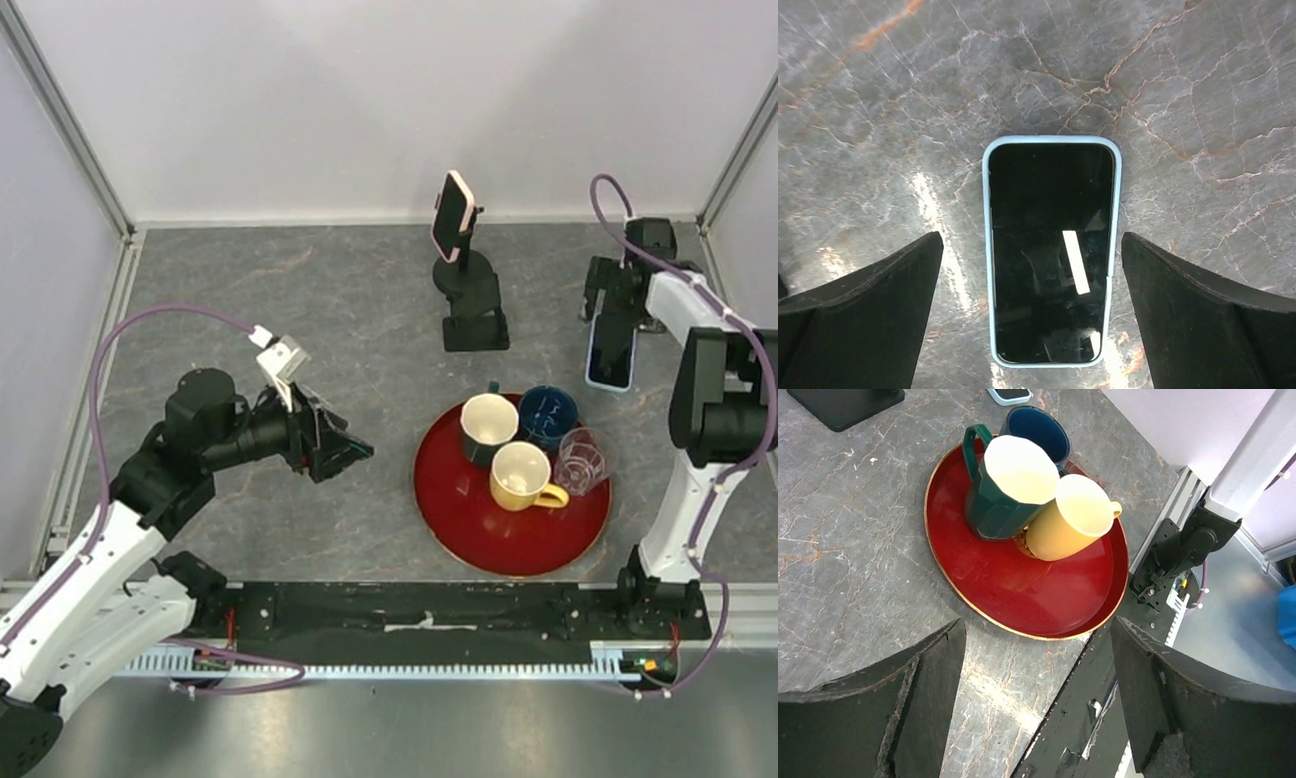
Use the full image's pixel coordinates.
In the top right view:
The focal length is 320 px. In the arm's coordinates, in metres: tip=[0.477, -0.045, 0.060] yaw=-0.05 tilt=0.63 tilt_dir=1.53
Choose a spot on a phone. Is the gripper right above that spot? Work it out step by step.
Phone: at (1052, 252)
Spot straight below the gripper: (1032, 219)
Gap right in the picture ≈ 0.012 m
Gap up in the picture ≈ -0.020 m
Picture right, in the arm's axes = (cos(yaw), sin(yaw)) = (cos(-0.05), sin(-0.05)) = (0.999, -0.050)
Picture up, in the arm's axes = (-sin(yaw), cos(yaw)) = (0.050, 0.999)
Move = gap right × picture right + gap up × picture up = 0.012 × (0.999, -0.050) + (-0.020) × (0.050, 0.999) = (0.011, -0.021) m
New position = tip + move = (0.477, -0.045) + (0.011, -0.021) = (0.488, -0.066) m
Length of the move = √(0.011² + (-0.021)²) = 0.024 m
Lined up (within 0.02 m)? 0.024 ≥ 0.02, so no
